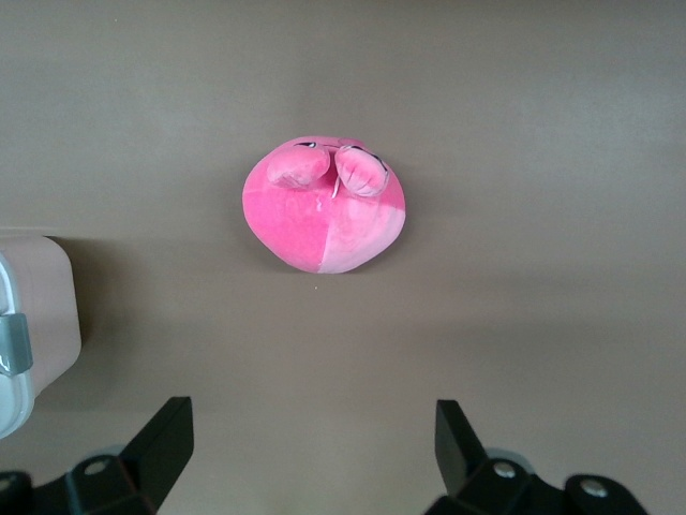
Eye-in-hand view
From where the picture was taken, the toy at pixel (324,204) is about 41 cm away.
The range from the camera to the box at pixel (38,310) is 48 cm.
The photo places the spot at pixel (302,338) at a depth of 59 cm.
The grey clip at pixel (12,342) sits 42 cm from the camera.
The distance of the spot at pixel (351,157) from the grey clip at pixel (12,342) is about 39 cm.
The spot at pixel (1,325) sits 42 cm from the camera.
